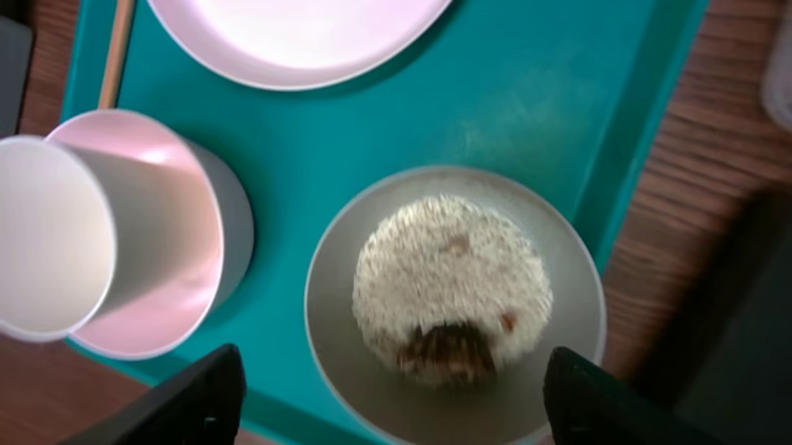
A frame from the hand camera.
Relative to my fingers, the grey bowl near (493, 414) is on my right.
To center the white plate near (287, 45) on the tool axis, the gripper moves 55 millimetres to the left and 68 millimetres up.
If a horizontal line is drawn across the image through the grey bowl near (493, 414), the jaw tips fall above it.
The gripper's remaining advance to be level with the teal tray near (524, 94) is 128 millimetres.
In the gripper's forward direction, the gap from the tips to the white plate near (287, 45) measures 151 millimetres.
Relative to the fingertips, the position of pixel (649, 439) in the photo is lower.
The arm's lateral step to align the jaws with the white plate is 55 millimetres to the left.
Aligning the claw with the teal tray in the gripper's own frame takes 62 millimetres to the right and 47 millimetres up.
